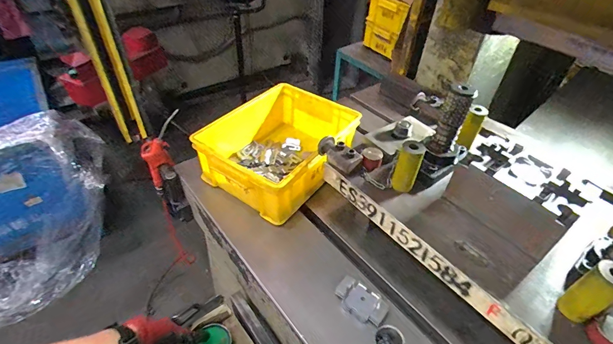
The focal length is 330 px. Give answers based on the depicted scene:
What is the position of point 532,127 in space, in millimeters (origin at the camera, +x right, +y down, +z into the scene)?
(795, -156, 1177)

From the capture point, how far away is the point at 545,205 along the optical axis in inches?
19.64

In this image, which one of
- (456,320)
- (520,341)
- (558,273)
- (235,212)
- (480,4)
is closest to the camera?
(480,4)

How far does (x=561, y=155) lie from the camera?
90.8 centimetres

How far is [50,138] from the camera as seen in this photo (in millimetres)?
1472

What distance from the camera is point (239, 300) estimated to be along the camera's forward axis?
851 millimetres

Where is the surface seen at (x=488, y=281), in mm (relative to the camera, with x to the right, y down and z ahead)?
(275, 165, 506)

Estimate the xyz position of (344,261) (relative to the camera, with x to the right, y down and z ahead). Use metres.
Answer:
(0.071, 0.168, 0.626)

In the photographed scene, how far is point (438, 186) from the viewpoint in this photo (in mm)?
646

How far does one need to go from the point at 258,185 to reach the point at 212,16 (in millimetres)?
1929

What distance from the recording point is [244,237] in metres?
0.78

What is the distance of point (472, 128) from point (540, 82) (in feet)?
3.32

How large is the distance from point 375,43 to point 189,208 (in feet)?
4.09

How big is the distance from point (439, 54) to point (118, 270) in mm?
1814

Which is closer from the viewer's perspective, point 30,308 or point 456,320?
point 456,320

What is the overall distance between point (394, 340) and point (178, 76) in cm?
254.8

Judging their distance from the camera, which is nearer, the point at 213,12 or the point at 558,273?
the point at 558,273

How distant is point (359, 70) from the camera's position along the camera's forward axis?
173.9 cm

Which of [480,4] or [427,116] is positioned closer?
[480,4]

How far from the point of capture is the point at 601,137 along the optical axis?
1.14 metres

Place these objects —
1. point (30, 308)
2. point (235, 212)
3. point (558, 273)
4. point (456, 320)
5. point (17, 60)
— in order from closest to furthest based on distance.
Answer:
point (558, 273), point (456, 320), point (235, 212), point (30, 308), point (17, 60)

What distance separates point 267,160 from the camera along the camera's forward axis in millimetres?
838

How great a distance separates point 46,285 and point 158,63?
1.40m
